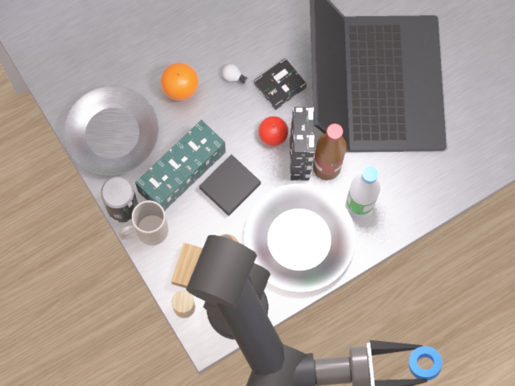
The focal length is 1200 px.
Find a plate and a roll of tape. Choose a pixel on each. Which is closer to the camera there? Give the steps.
Plate: at (111, 130), depth ~ 253.8 cm
Roll of tape: at (427, 353), depth ~ 222.6 cm
Compare the depths: 222.6 < 253.8
Answer: roll of tape
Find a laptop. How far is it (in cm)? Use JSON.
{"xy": [377, 80], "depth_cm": 256.8}
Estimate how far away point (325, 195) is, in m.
2.486
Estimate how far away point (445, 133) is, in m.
2.538
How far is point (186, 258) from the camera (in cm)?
243.7
